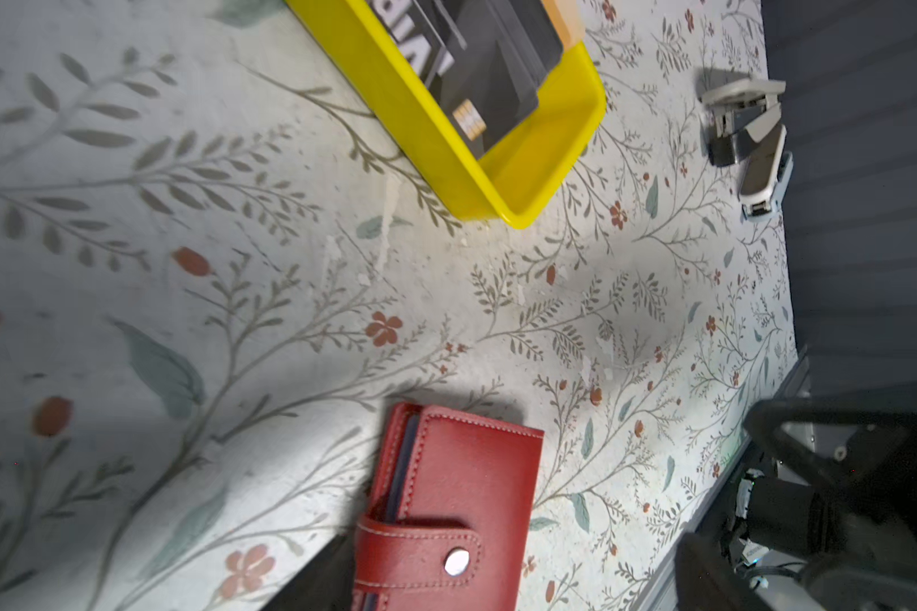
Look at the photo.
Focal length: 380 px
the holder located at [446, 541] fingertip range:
6 cm
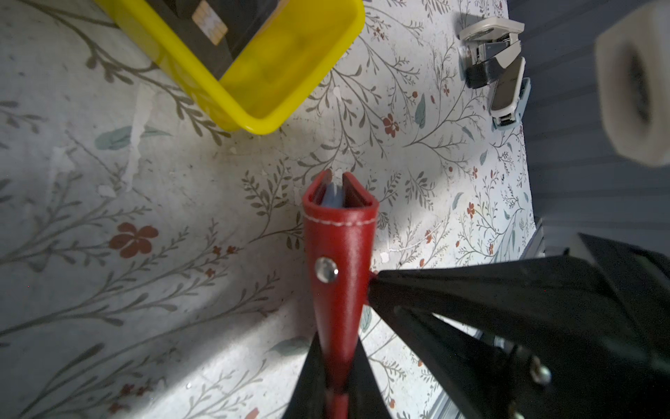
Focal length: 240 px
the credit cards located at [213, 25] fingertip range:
12 cm
